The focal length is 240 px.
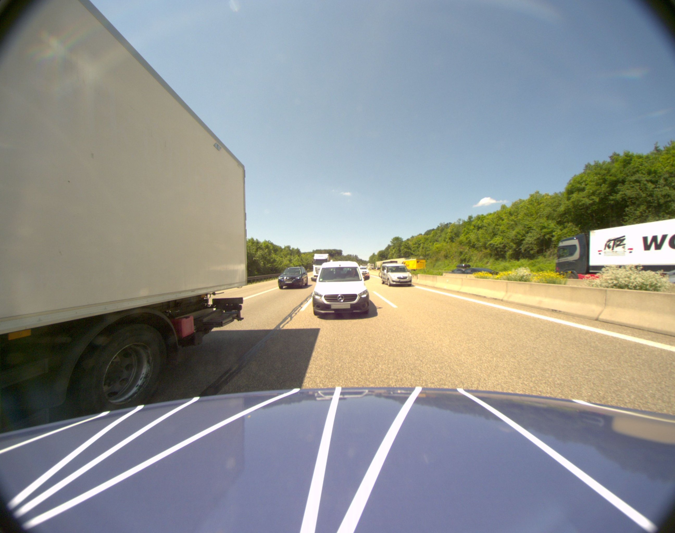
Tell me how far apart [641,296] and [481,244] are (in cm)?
5654

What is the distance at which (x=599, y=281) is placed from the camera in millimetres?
6533

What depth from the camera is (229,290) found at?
4.66 meters

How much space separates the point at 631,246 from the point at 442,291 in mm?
11730

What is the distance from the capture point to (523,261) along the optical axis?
43.1m

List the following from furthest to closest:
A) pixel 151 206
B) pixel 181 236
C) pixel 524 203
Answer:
pixel 524 203
pixel 181 236
pixel 151 206

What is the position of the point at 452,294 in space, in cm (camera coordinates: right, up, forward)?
(626, -142, 1304)

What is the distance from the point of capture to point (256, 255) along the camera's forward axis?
40.5 metres

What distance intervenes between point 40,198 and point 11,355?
1109 mm

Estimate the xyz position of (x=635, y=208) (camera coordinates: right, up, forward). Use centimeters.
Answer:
(3574, 730, 2856)

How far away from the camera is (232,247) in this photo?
190 inches

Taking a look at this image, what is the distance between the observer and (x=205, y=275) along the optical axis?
384 cm

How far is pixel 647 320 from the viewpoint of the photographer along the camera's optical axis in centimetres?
516

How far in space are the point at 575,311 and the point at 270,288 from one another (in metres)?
18.4

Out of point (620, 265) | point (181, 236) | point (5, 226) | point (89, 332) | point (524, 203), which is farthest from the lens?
point (524, 203)

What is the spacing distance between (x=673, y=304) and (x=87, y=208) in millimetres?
9420

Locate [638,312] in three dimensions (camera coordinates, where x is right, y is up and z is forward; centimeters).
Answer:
(672, -97, 532)

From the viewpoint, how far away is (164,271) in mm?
2948

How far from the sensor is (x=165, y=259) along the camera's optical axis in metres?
2.97

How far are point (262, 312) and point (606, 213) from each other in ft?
170

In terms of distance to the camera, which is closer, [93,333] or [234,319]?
[93,333]

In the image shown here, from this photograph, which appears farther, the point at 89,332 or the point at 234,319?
the point at 234,319

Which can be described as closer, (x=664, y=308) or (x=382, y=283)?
(x=664, y=308)
